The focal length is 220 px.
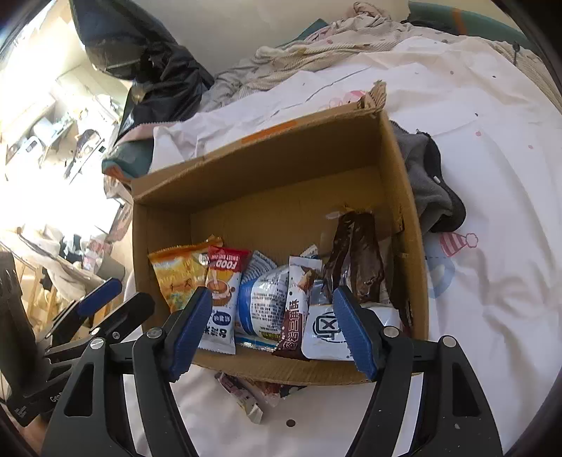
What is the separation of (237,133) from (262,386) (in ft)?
1.70

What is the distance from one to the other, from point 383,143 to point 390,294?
11.6cm

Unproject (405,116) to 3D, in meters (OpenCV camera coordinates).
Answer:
(0.236, -0.206, 0.287)

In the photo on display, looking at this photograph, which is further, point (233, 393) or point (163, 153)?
point (163, 153)

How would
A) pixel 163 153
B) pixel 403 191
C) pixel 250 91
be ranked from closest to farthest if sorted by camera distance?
pixel 403 191 < pixel 163 153 < pixel 250 91

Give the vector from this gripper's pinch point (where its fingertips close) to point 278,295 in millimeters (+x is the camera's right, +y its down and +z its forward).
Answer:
(4, 14, 45)

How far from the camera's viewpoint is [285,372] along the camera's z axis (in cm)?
14.4

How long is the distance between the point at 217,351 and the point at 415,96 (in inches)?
20.46

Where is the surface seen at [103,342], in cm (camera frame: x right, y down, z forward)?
(-7.1, 4.5, 6.2)

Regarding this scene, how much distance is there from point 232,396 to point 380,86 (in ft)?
1.09

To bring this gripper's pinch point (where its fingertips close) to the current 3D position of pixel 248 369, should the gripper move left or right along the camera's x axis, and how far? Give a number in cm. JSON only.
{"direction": "left", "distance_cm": 2.1}

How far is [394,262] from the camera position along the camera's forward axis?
0.17m

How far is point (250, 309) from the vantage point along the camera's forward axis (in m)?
0.18

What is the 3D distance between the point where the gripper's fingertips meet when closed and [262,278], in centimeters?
6.5

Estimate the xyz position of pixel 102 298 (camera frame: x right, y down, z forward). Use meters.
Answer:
(-0.169, 0.065, 0.160)

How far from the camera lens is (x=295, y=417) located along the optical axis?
17.2 centimetres

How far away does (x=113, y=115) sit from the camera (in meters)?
2.08

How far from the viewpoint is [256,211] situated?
0.26 m

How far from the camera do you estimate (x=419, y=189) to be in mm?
182

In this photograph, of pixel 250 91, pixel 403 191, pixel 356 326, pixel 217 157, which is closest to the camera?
pixel 356 326

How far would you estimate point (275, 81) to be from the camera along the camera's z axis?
2.138 feet

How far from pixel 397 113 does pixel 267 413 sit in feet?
1.63

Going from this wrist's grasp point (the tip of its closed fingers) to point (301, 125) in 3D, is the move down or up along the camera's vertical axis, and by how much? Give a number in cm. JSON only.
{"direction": "up", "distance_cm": 11.4}

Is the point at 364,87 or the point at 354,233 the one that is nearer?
the point at 354,233

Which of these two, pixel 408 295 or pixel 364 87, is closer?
pixel 408 295

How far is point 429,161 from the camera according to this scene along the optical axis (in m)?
0.20

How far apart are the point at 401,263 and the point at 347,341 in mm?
108
